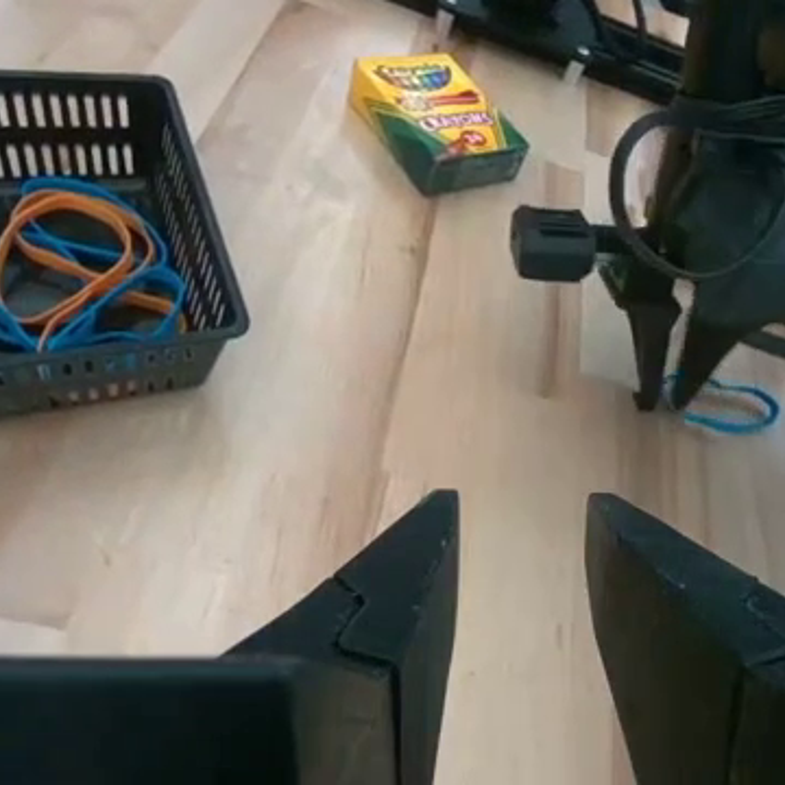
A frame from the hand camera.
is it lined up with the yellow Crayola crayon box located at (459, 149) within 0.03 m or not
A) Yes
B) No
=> B
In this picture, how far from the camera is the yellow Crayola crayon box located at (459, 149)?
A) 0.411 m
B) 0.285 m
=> A
